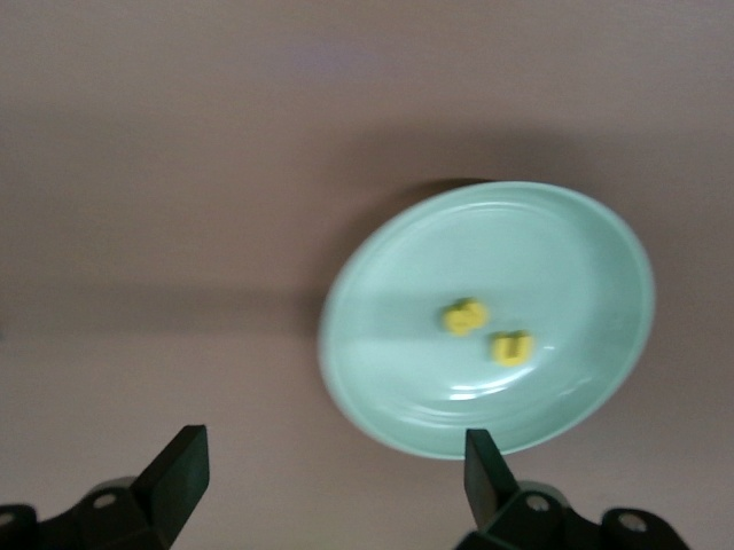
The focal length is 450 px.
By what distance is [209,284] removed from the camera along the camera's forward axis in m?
0.267

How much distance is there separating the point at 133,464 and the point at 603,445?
36.6 cm

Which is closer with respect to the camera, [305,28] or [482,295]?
[305,28]

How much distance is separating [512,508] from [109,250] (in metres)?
0.246

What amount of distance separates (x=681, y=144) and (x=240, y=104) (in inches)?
9.51

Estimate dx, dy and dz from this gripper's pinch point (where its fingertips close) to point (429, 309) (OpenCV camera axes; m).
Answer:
(0.048, -0.039, 0.117)

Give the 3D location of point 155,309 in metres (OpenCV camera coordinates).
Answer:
(-0.132, 0.020, 0.272)

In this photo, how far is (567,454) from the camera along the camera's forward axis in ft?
1.165

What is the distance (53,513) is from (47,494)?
0.023 meters

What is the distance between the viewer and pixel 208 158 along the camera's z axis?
233 mm

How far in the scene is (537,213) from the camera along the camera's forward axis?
0.828ft

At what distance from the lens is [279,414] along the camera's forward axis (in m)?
0.317

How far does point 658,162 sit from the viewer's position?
0.820ft

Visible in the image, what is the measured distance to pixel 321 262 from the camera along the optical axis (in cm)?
26.5

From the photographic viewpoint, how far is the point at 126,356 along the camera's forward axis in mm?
286

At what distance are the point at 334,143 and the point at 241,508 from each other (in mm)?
302

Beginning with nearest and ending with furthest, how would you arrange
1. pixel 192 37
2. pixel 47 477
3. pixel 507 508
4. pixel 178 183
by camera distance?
1. pixel 507 508
2. pixel 192 37
3. pixel 178 183
4. pixel 47 477

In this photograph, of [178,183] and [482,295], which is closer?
[178,183]

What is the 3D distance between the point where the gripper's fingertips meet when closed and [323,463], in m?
0.200

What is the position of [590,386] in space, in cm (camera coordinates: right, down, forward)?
(15.0, 7.5, 30.0)

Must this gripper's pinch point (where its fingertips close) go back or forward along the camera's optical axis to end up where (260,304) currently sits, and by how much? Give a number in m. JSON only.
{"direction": "forward", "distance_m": 0.111}

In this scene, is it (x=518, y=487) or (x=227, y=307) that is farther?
(x=227, y=307)

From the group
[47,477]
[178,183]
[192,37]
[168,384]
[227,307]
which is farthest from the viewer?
[47,477]

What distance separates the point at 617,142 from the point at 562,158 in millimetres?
31

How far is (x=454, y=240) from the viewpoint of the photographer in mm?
259

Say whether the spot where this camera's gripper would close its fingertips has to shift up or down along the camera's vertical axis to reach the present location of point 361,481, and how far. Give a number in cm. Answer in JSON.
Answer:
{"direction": "down", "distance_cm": 10.5}

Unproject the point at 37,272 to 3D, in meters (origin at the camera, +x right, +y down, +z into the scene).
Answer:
(-0.193, -0.003, 0.255)
